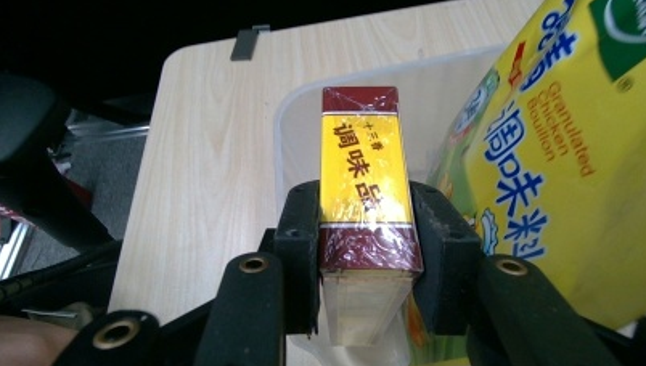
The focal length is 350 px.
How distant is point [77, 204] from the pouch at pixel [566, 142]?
Approx. 47.9 cm.
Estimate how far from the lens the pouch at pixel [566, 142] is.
Approx. 9.4 cm.
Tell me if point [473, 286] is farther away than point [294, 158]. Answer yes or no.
No.
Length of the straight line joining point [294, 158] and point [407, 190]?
Approx. 10.2 cm.
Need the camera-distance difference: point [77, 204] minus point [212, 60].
Approx. 5.9 cm.
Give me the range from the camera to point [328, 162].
Approx. 9.7 cm.
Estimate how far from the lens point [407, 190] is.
Approx. 9.2 cm.
